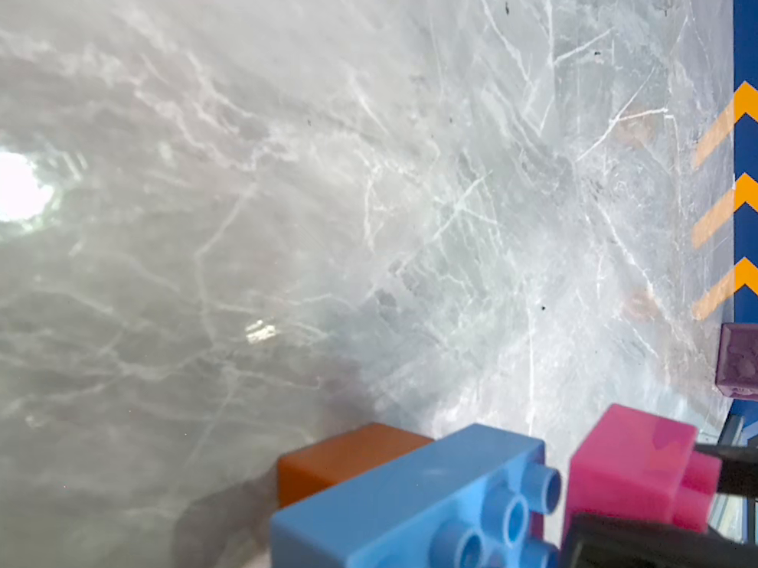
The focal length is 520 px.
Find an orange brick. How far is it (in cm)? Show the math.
Location: (340, 458)
Endpoints: (277, 484), (403, 430)
Apparent size = √((403 − 277)² + (484 − 430)²) = 137 px
Real size ≈ 3.2 cm
Distance = focal length × real size ÷ apparent size = 520 × 3.2 ÷ 137 = 12.1 cm
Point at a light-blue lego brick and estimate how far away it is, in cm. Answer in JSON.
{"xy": [386, 547], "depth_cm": 7.9}
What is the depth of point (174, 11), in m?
0.089
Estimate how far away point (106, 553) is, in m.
0.086
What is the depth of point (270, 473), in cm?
10.9
